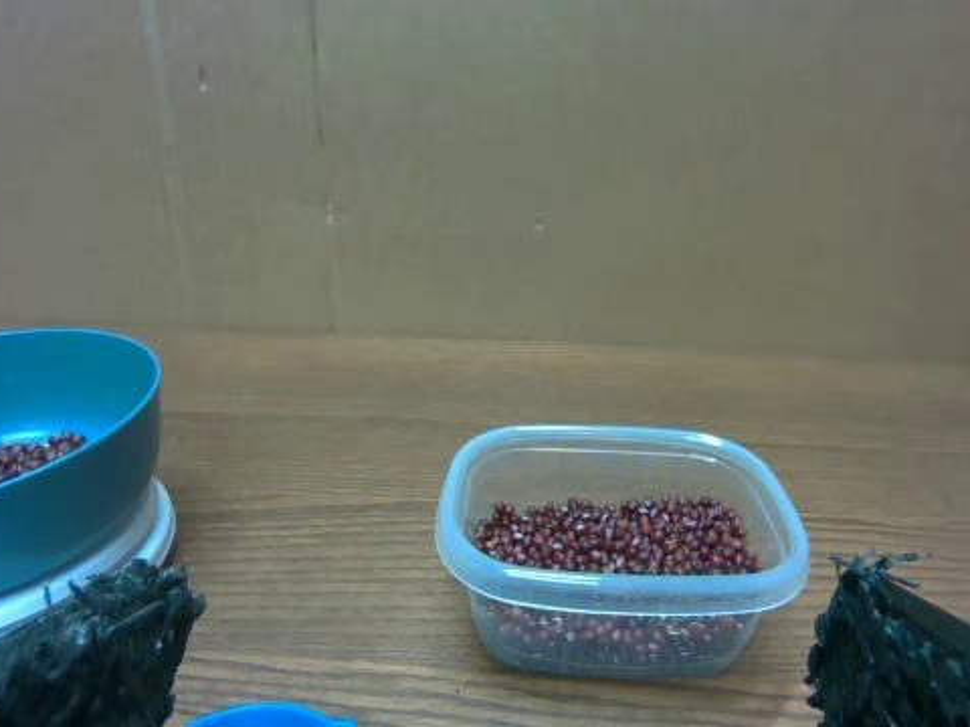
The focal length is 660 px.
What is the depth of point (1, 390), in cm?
36.1
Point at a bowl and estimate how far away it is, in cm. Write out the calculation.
Pixel: (556, 616)
Endpoints: (439, 553), (807, 553)
Size in pixels = 807 - 439 = 368 px
True size: about 15.0 cm
Distance = focal length * true size / size in pixels = 660 * 15.0 / 368 = 26.9 cm
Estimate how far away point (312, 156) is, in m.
0.572
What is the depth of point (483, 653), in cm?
30.5
